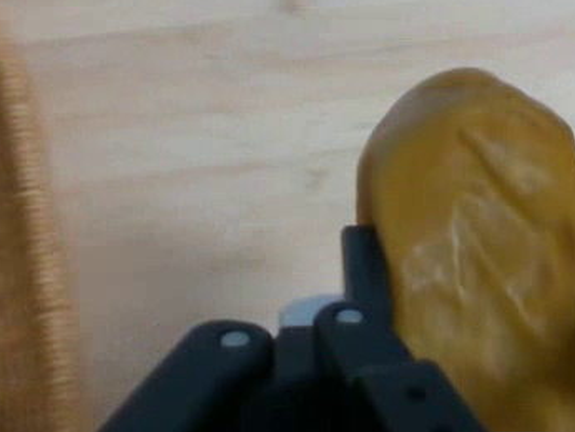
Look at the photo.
Query: Please compute the straight-line distance between the spot at [238, 391] and the spot at [517, 171]. I need it in centimetres. No need to be exact. Answer in JSON.
Result: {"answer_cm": 7}
Query: Please compute the straight-line distance between the brownish-yellow potato seen at [487, 250] and the spot at [90, 160]. I need it in centimetres. No need to be exact. Answer in JSON.
Result: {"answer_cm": 29}
Query: Please compute the straight-line distance between the spot at [293, 14] and the spot at [2, 364]. I need it in centimetres. No need to be exact. Answer in JSON.
Result: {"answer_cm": 20}
Query: Please compute the straight-line distance between the spot at [55, 63] and the spot at [102, 142]. I need it in centimetres. No need to be exact. Answer in JSON.
Result: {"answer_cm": 5}
